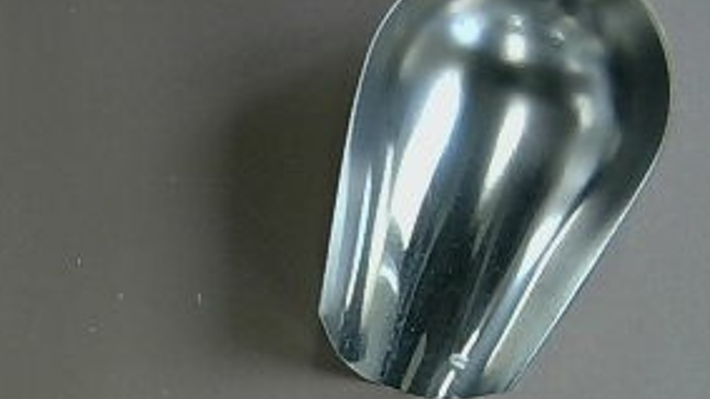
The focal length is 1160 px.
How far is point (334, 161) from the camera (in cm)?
40.7
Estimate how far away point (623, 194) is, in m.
0.378
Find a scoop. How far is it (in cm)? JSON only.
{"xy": [508, 126], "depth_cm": 39.0}
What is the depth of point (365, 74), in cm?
37.0
